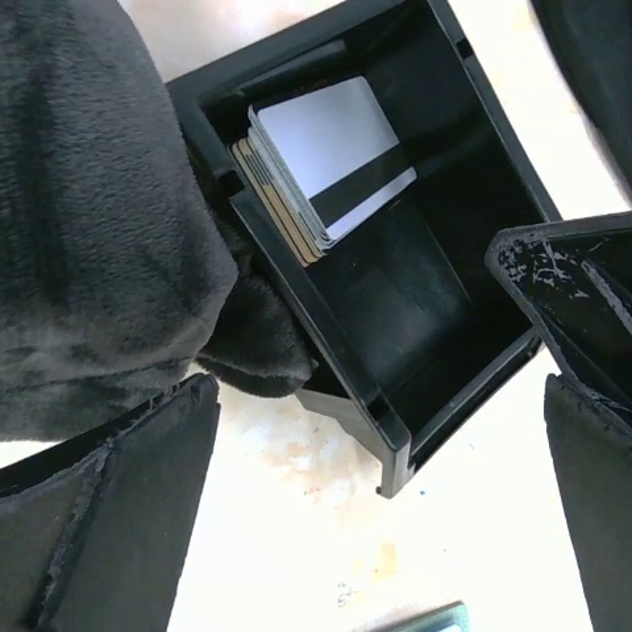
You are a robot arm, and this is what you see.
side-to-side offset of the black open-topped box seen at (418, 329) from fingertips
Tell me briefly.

I'd say 2.0 centimetres right.

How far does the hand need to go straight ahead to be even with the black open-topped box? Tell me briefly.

Something like 10.4 centimetres.

